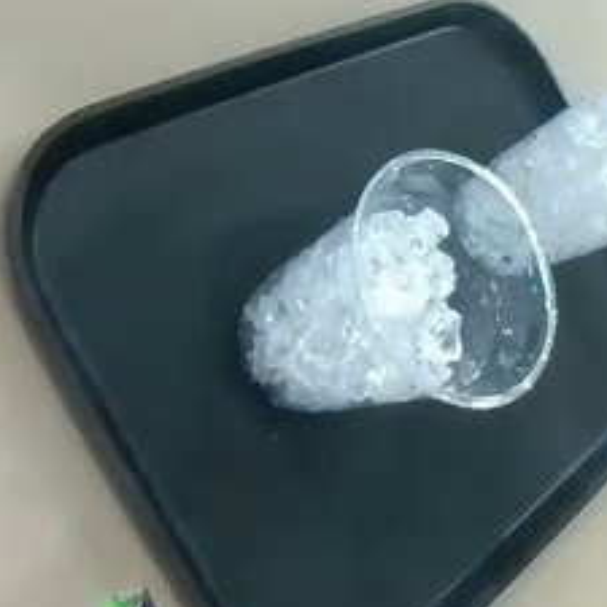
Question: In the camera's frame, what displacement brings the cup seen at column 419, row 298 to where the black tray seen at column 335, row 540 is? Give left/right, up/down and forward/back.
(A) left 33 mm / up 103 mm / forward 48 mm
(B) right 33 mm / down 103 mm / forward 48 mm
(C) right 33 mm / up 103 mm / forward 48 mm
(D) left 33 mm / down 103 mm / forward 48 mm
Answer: D

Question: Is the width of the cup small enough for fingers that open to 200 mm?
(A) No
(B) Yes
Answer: B

